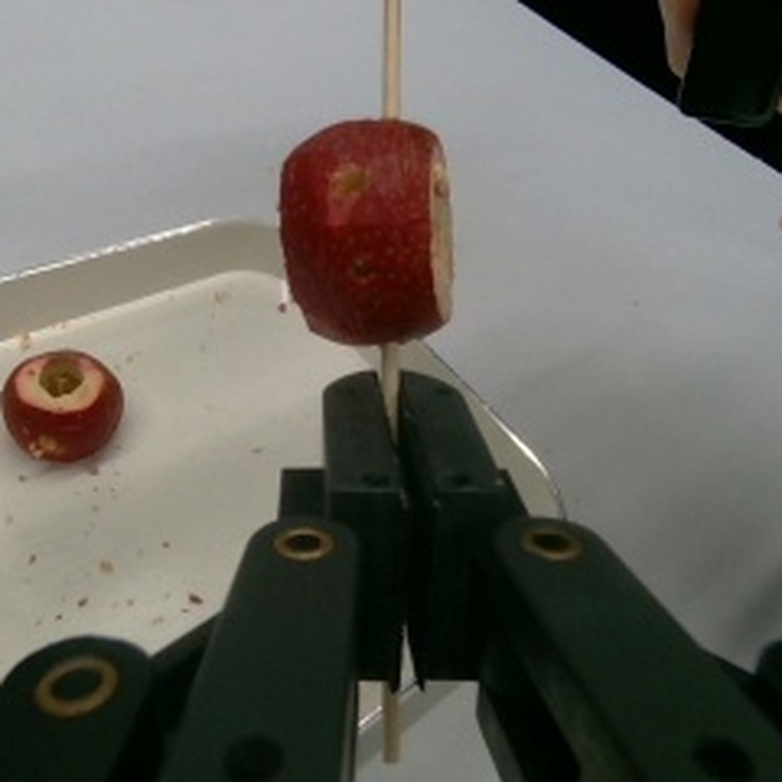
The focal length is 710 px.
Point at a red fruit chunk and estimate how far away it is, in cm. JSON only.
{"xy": [60, 392], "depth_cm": 17.9}
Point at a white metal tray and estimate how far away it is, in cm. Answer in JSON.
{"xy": [40, 552], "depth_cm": 16.6}
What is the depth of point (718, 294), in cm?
30.9
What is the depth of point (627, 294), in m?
0.294
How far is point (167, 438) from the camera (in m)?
0.195
